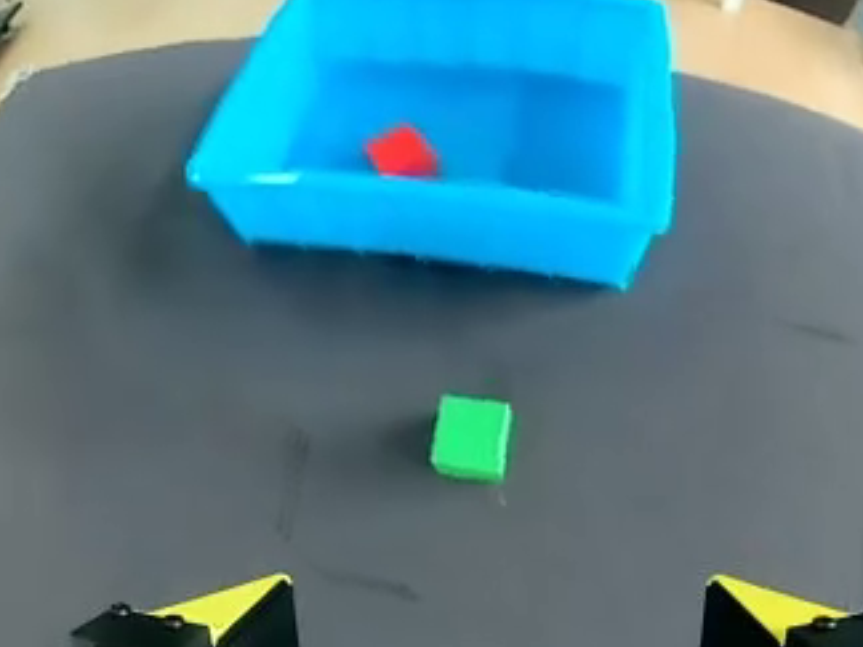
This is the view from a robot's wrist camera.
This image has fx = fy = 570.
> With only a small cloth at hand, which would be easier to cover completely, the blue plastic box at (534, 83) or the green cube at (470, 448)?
The green cube.
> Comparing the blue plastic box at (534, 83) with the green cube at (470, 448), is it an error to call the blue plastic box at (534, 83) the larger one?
No.
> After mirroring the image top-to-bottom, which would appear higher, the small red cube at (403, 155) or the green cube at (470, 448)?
The green cube.
